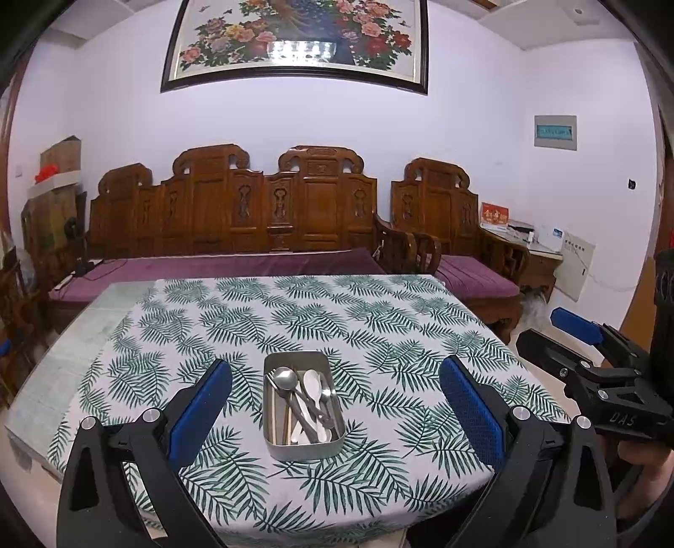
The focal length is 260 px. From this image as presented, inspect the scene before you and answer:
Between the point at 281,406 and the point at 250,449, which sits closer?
the point at 250,449

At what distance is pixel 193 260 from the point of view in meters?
1.339

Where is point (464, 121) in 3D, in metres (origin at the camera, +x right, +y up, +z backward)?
(0.937, 1.217, -1.456)

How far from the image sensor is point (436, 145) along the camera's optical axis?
4.982 ft

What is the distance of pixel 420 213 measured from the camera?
163.2 centimetres

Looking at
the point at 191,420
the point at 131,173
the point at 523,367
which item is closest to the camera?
the point at 191,420

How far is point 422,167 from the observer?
5.085 feet

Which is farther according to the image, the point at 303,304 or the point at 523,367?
the point at 303,304

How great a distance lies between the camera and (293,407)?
41.8 centimetres

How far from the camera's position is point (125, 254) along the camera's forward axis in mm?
1350

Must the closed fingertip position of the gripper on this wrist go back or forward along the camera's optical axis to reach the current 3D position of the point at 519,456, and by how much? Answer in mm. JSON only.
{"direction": "back", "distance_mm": 82}

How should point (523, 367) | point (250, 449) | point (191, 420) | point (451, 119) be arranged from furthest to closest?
point (451, 119) → point (523, 367) → point (250, 449) → point (191, 420)

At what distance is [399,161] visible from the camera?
154.1cm

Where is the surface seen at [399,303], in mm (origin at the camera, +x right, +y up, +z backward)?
(199, -54, -812)

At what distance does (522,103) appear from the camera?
1.384 m

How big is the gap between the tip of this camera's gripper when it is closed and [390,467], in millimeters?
328

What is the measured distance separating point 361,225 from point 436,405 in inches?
51.23

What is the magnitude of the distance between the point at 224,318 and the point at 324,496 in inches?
21.05

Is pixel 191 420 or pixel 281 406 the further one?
pixel 281 406

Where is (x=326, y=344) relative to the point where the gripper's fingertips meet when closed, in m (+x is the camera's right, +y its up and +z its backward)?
(-0.024, -0.102, -0.481)

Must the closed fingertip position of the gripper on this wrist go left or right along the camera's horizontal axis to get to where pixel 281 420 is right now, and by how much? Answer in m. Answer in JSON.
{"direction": "left", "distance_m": 0.095}

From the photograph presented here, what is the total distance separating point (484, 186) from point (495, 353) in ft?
5.287

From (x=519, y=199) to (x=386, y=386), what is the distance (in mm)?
2161

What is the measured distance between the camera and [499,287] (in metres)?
1.211

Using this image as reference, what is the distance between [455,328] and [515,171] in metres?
1.849

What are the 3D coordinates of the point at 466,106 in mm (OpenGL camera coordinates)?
(967, 1348, -1403)

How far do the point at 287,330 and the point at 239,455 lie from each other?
35.9 cm
